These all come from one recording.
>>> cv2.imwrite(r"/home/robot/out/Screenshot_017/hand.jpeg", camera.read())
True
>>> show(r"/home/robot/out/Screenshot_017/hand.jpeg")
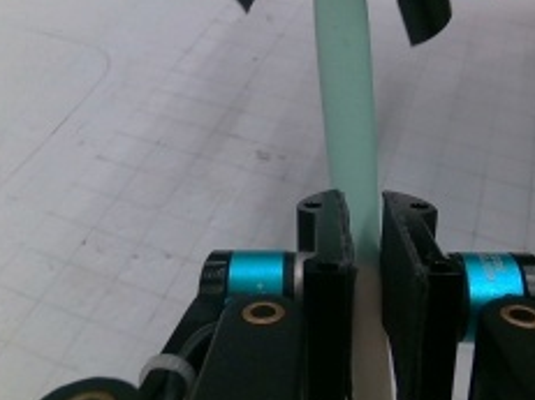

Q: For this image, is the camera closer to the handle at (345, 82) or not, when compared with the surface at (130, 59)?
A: yes
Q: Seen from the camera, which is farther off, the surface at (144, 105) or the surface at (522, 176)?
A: The surface at (144, 105) is further away.
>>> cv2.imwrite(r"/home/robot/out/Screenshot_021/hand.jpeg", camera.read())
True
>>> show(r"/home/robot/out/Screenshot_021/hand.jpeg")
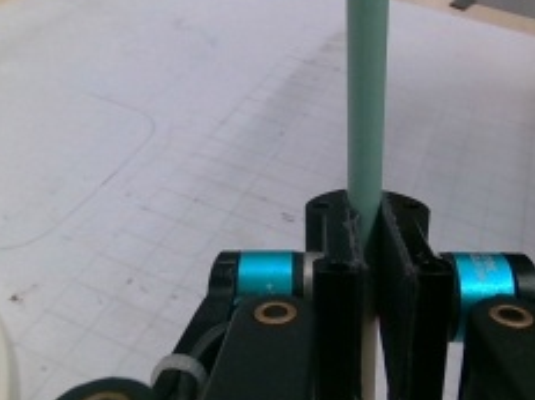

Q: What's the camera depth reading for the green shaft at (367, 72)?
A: Roughly 0.085m from the viewpoint.
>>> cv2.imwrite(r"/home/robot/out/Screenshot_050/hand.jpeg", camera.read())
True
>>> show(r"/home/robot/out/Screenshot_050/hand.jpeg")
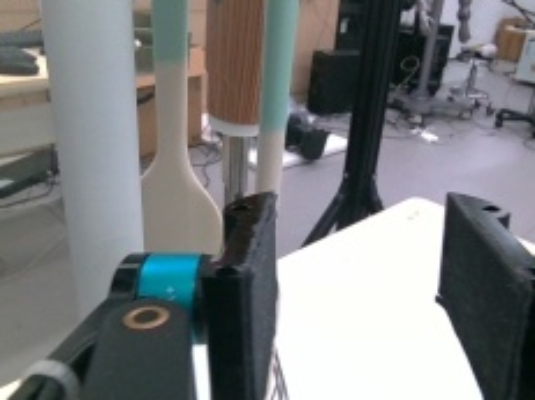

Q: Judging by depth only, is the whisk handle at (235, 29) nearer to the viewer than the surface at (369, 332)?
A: yes
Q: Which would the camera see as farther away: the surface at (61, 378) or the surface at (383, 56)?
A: The surface at (383, 56), I'd say.
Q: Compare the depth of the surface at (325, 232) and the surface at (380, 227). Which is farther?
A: I'd go with the surface at (325, 232).
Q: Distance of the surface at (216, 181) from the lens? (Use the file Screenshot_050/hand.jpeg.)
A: 2.366m, roughly.
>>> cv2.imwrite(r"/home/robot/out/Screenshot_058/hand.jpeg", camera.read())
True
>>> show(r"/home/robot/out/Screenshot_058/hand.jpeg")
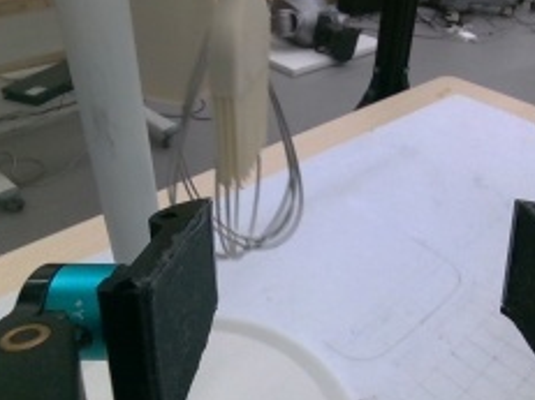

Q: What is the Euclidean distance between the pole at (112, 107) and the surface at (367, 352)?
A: roughly 0.268m
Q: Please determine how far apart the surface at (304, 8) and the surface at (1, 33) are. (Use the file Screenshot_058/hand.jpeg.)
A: I'd say 1.416m.
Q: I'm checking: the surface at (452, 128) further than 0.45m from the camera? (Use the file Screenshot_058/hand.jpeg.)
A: yes
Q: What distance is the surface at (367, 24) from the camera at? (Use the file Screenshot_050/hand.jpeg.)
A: Somewhere near 1.439m.
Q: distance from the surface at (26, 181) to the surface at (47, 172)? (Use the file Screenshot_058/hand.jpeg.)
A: It's about 0.071m.
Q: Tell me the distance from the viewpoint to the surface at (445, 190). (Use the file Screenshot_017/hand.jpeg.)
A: Maybe 0.246m.
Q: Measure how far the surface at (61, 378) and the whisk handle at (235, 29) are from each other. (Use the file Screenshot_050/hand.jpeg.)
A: roughly 0.094m
